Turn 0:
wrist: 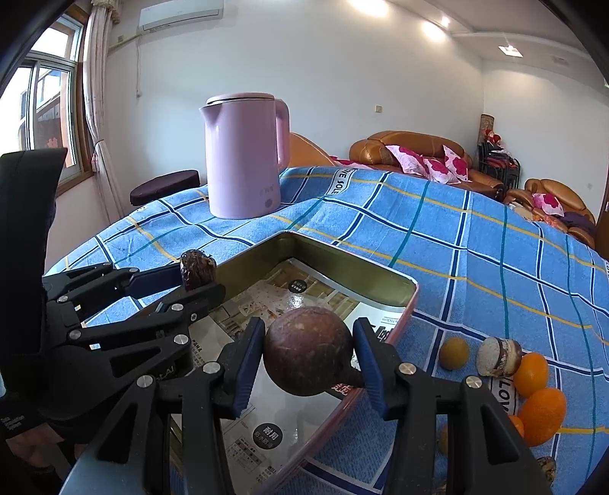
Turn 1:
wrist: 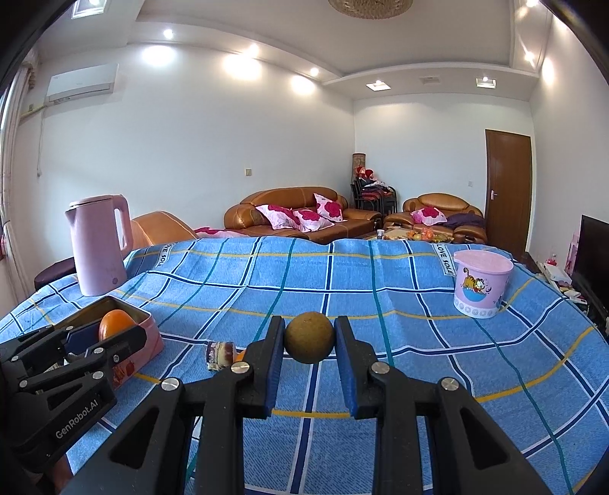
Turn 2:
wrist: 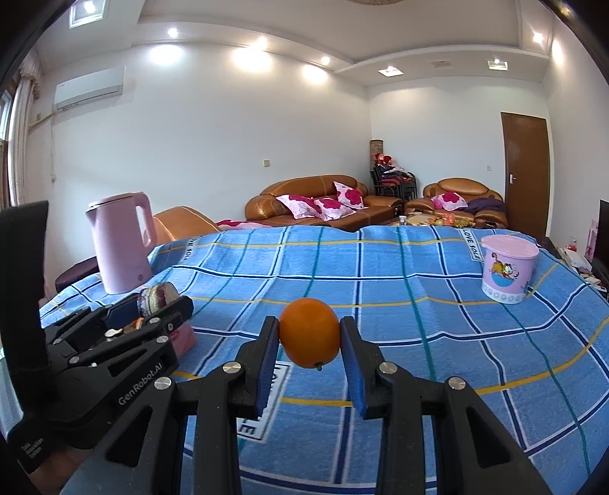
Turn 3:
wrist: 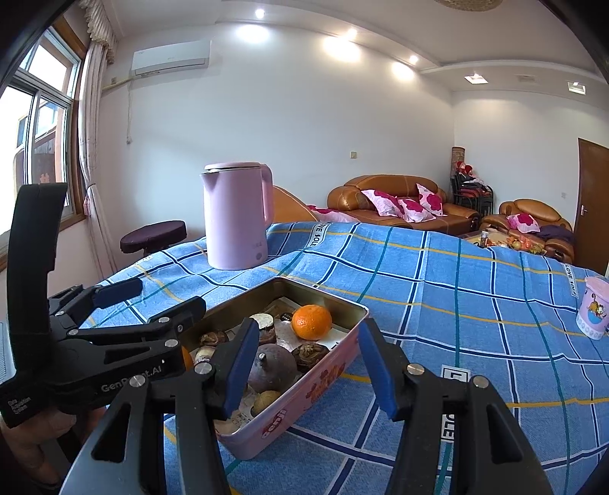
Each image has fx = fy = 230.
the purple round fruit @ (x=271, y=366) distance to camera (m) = 0.184
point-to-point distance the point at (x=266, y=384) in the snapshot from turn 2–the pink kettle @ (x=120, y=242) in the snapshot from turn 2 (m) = 0.505
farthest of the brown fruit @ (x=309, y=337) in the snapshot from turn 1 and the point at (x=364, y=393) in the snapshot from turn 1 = brown fruit @ (x=309, y=337) in the snapshot from turn 1
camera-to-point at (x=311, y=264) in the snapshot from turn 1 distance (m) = 0.431
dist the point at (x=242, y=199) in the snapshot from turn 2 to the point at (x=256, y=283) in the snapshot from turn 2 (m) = 2.424
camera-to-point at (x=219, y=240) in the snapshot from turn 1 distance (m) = 0.500
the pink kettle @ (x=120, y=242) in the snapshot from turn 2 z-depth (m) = 0.388
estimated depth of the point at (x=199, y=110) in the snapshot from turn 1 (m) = 2.017
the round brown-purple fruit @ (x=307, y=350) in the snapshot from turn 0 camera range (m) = 0.097
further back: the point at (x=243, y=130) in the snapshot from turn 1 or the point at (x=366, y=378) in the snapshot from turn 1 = point at (x=243, y=130) in the snapshot from turn 1
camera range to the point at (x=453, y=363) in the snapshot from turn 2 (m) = 0.183
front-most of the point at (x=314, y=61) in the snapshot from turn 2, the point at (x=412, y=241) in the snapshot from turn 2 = point at (x=412, y=241) in the snapshot from turn 2
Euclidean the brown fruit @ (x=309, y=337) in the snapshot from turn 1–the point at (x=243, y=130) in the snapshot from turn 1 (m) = 3.042
